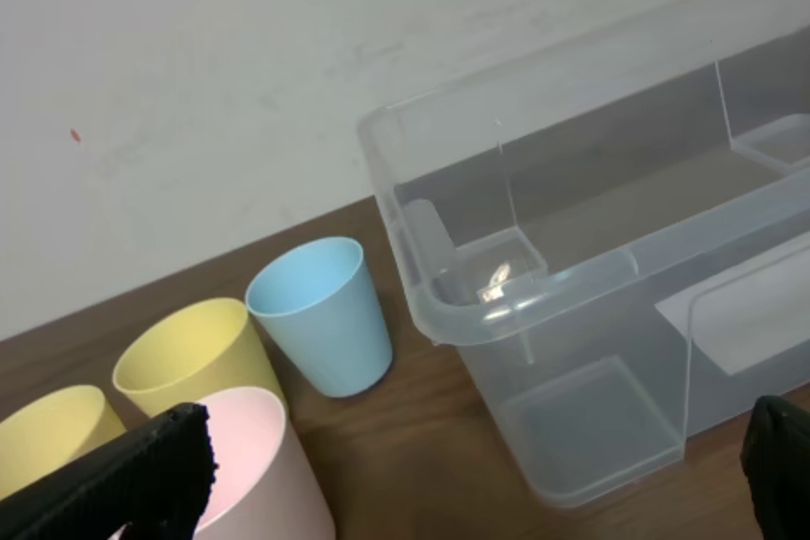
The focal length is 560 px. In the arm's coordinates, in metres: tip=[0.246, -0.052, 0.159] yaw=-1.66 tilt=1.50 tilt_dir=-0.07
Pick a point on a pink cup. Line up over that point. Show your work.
Pink cup: pixel (265, 504)
Spot straight below the gripper: below the picture
Offset right in the picture ≈ -0.108 m
Offset up in the picture ≈ 0.069 m
Picture right, in the arm's axes = (cos(yaw), sin(yaw)) = (cos(-1.66), sin(-1.66)) = (-0.089, -0.996)
Picture up, in the arm's axes = (-sin(yaw), cos(yaw)) = (0.996, -0.089)
Move = offset right × picture right + offset up × picture up = -0.108 × (-0.089, -0.996) + 0.069 × (0.996, -0.089) = (0.078, 0.101) m
Target = tip + move = (0.246, -0.052) + (0.078, 0.101) = (0.324, 0.049) m
Length of the move = √(0.078² + 0.101²) = 0.128 m
Lined up before moving (within 0.02 m)? 0.128 ≥ 0.02, so no
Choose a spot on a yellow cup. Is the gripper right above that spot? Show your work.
Yellow cup: pixel (67, 422)
Spot straight below the gripper: below the picture
Offset right in the picture ≈ -0.256 m
Offset up in the picture ≈ 0.146 m
Picture right, in the arm's axes = (cos(yaw), sin(yaw)) = (cos(-1.66), sin(-1.66)) = (-0.089, -0.996)
Picture up, in the arm's axes = (-sin(yaw), cos(yaw)) = (0.996, -0.089)
Move = offset right × picture right + offset up × picture up = -0.256 × (-0.089, -0.996) + 0.146 × (0.996, -0.089) = (0.168, 0.242) m
Target = tip + move = (0.246, -0.052) + (0.168, 0.242) = (0.414, 0.190) m
Length of the move = √(0.168² + 0.242²) = 0.295 m
Lined up (within 0.02 m)? 0.295 ≥ 0.02, so no
